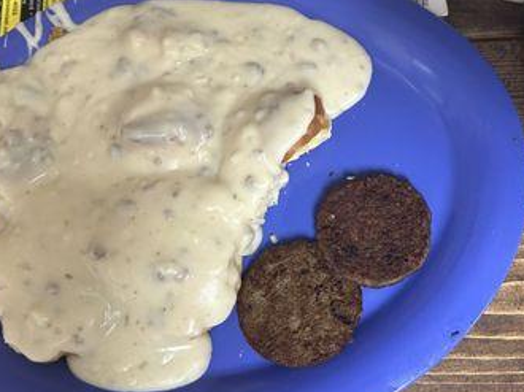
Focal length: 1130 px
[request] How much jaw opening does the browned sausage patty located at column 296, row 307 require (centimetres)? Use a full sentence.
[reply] Width-wise, the browned sausage patty located at column 296, row 307 comes in at 5.9 centimetres.
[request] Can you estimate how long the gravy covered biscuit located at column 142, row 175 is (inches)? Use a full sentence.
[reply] The overall length of the gravy covered biscuit located at column 142, row 175 works out to 8.1 inches.
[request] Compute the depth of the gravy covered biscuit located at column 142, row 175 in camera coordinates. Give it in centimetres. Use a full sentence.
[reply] Seen from the camera, the gravy covered biscuit located at column 142, row 175 lies at a depth of 53.2 centimetres.
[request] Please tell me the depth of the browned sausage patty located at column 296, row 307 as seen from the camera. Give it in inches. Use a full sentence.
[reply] In this image, the depth of the browned sausage patty located at column 296, row 307 is roughly 21.2 inches.
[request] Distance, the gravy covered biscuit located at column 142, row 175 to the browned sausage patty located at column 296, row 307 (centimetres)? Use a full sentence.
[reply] The real-world distance between the gravy covered biscuit located at column 142, row 175 and the browned sausage patty located at column 296, row 307 is approximately 9.6 centimetres.
